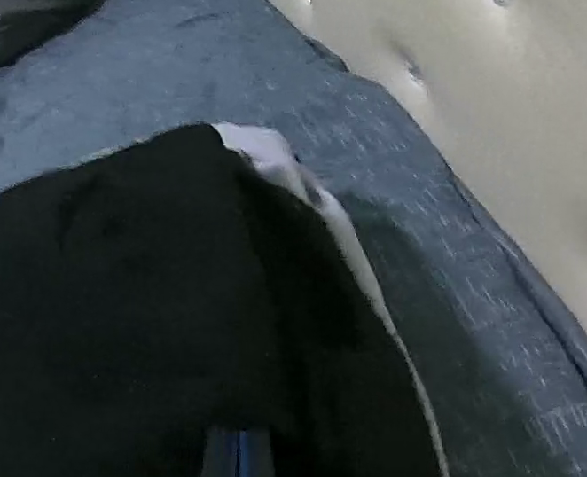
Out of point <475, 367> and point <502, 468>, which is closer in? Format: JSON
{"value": "point <502, 468>"}
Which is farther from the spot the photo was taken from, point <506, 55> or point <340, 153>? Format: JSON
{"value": "point <340, 153>"}
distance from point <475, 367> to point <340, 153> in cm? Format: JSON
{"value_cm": 18.6}
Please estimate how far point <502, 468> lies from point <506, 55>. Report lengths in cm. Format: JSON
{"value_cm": 17.6}
